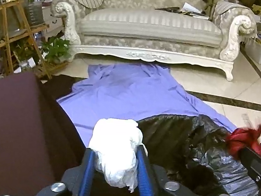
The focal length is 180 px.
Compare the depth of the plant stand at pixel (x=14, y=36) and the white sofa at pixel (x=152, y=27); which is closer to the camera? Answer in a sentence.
The plant stand is nearer the lens.
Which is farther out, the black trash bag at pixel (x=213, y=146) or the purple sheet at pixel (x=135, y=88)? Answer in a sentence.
The farther one is the purple sheet.
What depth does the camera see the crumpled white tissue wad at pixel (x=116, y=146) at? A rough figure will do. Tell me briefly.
About 11 cm.
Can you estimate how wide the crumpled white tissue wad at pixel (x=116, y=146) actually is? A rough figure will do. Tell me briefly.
Best guess: 3 cm.
